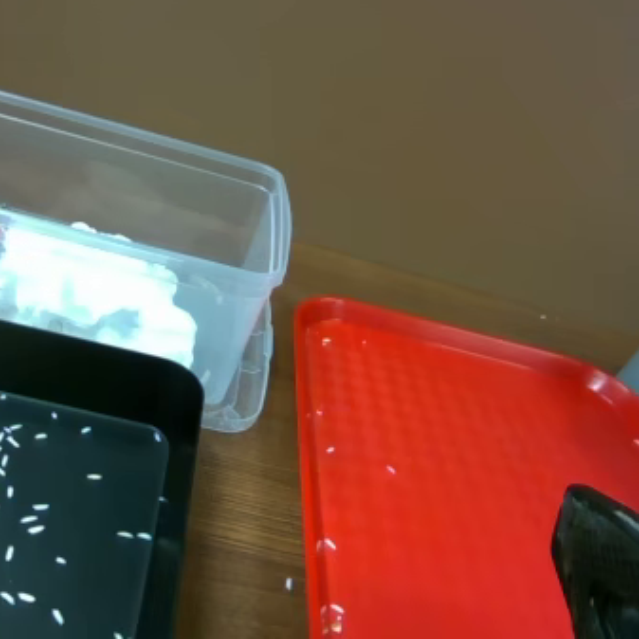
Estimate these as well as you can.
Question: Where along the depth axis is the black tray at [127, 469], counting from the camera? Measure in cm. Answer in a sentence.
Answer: The distance from the camera to the black tray at [127, 469] is 31.5 cm.

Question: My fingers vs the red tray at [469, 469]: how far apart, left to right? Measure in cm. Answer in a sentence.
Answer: Seen from the wrist camera, the red tray at [469, 469] is offset from the fingertips by 13.1 cm to the right.

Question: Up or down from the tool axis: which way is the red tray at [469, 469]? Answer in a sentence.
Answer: In the gripper's own frame, the vertical direction toward the red tray at [469, 469] is down.

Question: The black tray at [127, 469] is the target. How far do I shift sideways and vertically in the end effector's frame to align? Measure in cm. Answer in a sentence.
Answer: The in-plane displacement from the gripper axis to the black tray at [127, 469] amounts to 6.8 cm to the left and 14.4 cm down.

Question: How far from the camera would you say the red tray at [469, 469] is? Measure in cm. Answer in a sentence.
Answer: From the lens, the red tray at [469, 469] is about 38.7 cm away.

